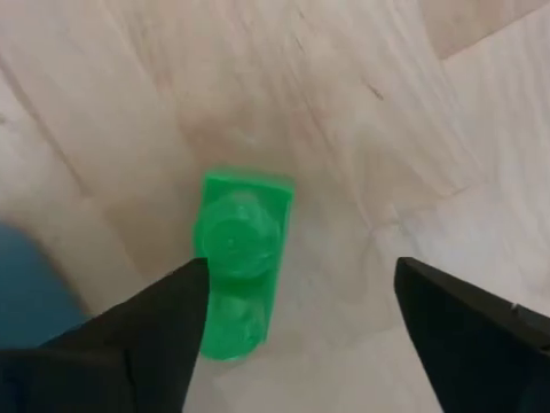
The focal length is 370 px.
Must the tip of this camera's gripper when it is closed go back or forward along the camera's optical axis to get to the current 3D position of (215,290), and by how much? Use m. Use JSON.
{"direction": "forward", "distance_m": 0.022}

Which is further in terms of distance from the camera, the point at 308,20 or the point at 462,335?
the point at 308,20

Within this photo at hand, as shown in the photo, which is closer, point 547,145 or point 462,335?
point 462,335

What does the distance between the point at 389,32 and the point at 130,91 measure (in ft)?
0.33

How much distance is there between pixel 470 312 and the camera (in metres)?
0.07

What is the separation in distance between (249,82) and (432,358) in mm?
111

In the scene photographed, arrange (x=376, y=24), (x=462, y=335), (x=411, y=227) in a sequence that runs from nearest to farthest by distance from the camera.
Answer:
(x=462, y=335), (x=376, y=24), (x=411, y=227)

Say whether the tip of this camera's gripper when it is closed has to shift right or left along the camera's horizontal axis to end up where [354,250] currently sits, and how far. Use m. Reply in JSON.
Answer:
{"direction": "right", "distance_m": 0.026}

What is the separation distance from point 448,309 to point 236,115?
103 mm

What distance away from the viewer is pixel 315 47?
0.453 feet

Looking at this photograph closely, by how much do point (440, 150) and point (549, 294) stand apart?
0.08 m

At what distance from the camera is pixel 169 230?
0.535 ft

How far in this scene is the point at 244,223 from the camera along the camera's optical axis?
125 millimetres

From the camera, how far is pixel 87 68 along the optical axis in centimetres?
14.5

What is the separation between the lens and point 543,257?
0.15m

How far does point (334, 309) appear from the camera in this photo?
0.17m

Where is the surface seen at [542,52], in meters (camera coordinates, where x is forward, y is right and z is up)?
(0.134, 0.095, 0.055)

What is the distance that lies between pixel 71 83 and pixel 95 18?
1.05 inches

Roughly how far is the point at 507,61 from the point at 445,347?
10.9 centimetres

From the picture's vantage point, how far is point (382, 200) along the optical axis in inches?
6.03

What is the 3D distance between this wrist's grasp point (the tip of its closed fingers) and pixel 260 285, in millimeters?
30

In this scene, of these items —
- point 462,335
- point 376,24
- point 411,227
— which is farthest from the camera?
point 411,227

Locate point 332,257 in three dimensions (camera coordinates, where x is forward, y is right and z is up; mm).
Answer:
(162, 25, -22)

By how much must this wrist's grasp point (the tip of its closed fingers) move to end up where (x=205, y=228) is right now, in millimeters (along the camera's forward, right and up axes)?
(16, -32, 11)

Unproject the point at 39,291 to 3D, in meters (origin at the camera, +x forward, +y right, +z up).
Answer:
(0.146, -0.095, -0.034)

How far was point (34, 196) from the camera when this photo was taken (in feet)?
0.53

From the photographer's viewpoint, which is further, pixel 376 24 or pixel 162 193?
pixel 162 193
